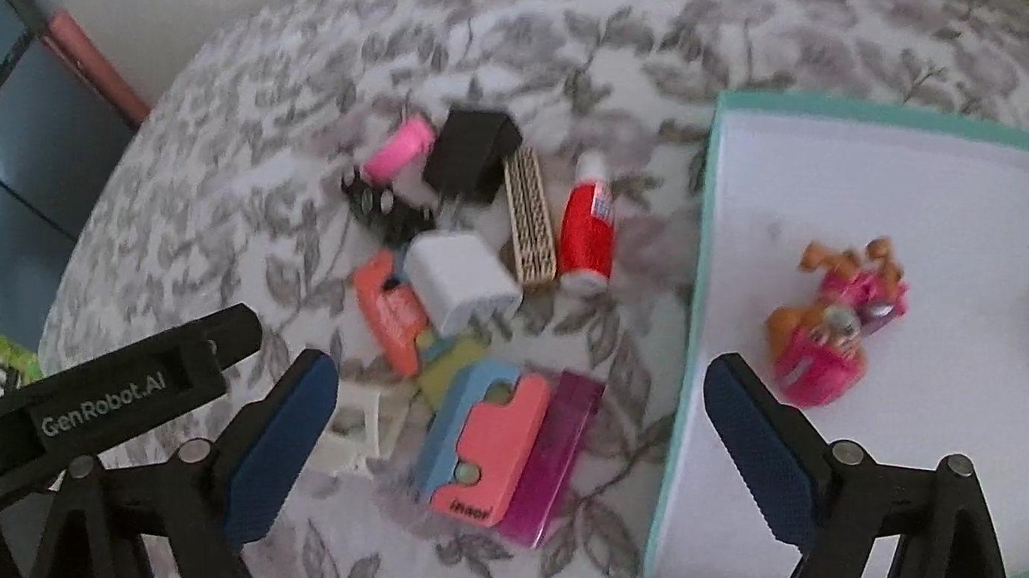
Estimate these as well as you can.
Distance between the matt paperboard tray @ (703, 292) and the floral bedspread @ (508, 7) please
0.289 meters
I'd like to know the width of the smooth white plastic charger @ (460, 281).
0.042 meters
The matt paperboard tray @ (703, 292) and the floral bedspread @ (508, 7): which is further from the camera?
The floral bedspread
